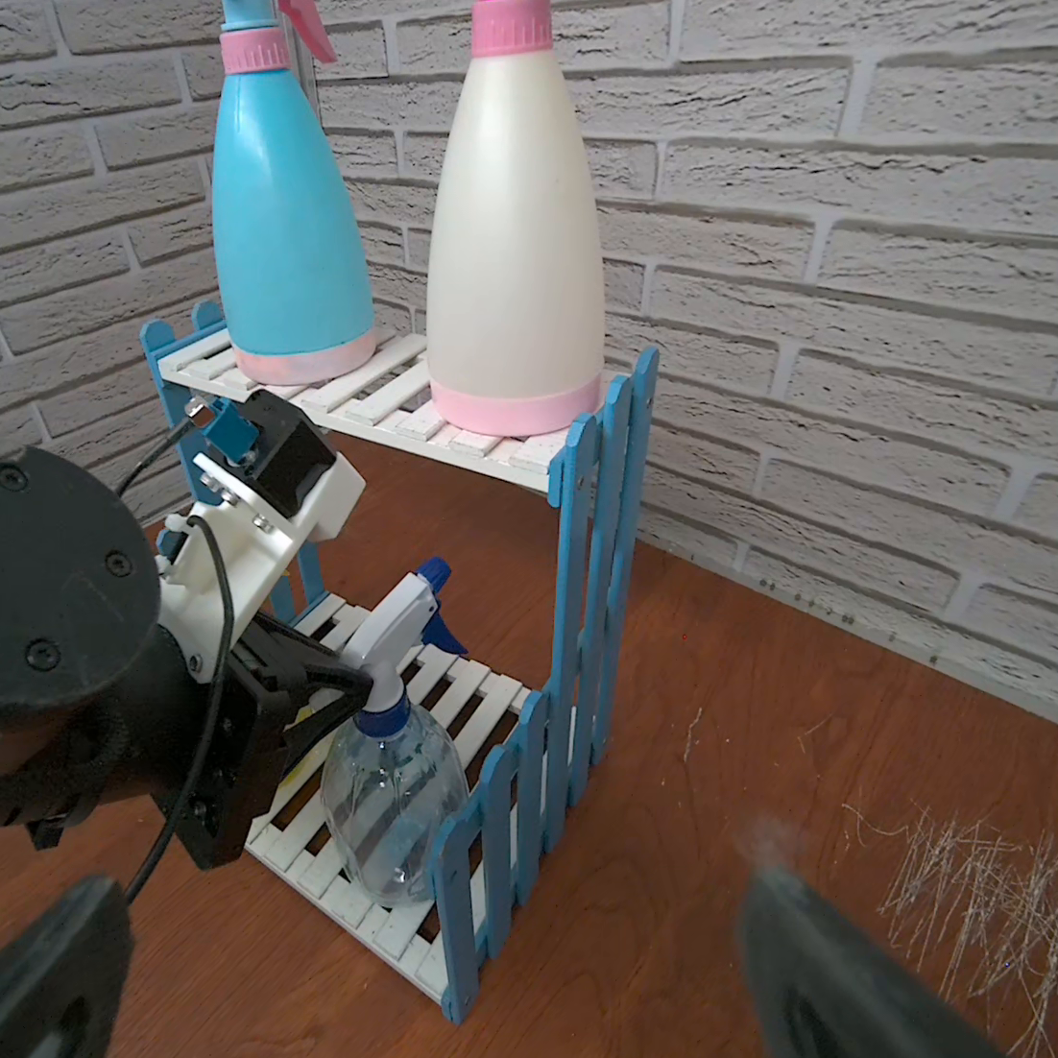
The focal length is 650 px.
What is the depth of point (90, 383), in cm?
74.2
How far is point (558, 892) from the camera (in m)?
0.423
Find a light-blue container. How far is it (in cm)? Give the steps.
Pixel: (290, 247)
Edges: (212, 187), (337, 168)
Size in the image = sqrt((337 - 212)^2 + (187 - 168)^2) = 126 px
True size: about 6.5 cm
Distance = focal length * true size / size in the image = 650 * 6.5 / 126 = 33.5 cm
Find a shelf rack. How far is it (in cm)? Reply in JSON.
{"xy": [533, 731], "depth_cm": 34.2}
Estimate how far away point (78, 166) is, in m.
0.662
